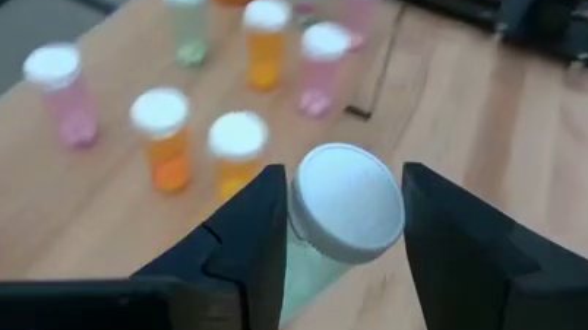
Suppose wrapping paper unrolled sideways across the frame reached the pink bottle at (53, 63) first and the white cap at (345, 197) second. Which edge, left or right, did it start at?
A) left
B) right

A

Rejecting the object shown higher in the frame, which of the white cap at (345, 197) or the pink bottle at (53, 63) would be chosen?
A) the pink bottle
B) the white cap

B

After swapping the positions of the white cap at (345, 197) and the pink bottle at (53, 63) in an editor, which side of the pink bottle at (53, 63) is the white cap at (345, 197) on, right or left?
A) right
B) left

B

Under the convention that brightness falls off with distance from the lens in a depth image, which object shows up more dimly, the pink bottle at (53, 63) or the white cap at (345, 197)?
A) the pink bottle
B) the white cap

A

